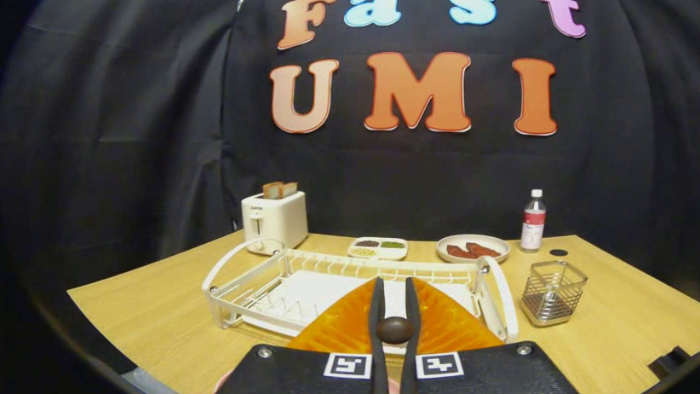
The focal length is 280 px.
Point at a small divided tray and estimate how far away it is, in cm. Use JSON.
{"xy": [378, 247], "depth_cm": 71.5}
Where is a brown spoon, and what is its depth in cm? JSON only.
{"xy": [395, 330], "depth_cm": 8.9}
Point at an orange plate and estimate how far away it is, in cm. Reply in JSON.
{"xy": [342, 333], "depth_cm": 8.8}
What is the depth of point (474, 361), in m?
0.061
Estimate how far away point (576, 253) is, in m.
0.594
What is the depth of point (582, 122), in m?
0.795
